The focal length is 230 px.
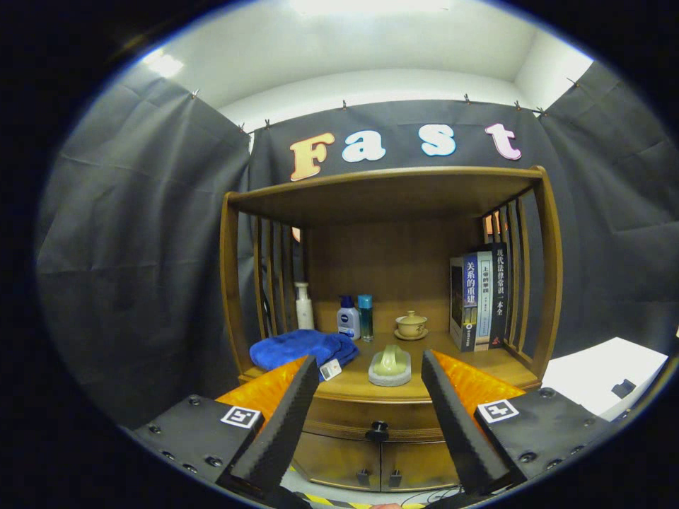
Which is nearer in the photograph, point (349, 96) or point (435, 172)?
point (435, 172)

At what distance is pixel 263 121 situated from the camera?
1.459 m

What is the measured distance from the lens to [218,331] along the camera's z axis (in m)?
0.980

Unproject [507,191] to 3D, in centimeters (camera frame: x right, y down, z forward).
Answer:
(31.1, -14.3, 33.9)

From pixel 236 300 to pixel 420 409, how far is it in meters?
0.388

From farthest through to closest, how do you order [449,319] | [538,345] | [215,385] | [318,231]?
[215,385] → [318,231] → [449,319] → [538,345]

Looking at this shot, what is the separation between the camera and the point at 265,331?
47.8 cm

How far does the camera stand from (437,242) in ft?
2.048

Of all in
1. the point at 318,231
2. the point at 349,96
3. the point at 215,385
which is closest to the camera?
the point at 318,231

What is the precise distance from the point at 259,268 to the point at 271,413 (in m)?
0.443

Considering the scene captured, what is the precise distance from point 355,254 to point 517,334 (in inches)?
19.86

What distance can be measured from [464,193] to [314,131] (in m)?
1.241

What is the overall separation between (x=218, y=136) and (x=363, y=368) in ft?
4.804

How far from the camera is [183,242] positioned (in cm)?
86.3

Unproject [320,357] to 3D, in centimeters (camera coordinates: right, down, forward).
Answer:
(-3.8, 20.5, 36.8)

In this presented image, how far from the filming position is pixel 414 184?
0.353m

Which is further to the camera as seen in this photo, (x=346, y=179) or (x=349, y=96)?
(x=349, y=96)

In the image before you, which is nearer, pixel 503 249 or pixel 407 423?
pixel 407 423

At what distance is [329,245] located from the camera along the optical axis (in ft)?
2.349

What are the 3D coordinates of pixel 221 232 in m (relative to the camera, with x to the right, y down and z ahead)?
(-0.224, -0.049, 0.394)

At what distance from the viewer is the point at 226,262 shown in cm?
39.2

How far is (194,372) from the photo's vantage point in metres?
0.763

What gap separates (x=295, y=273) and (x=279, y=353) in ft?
1.009
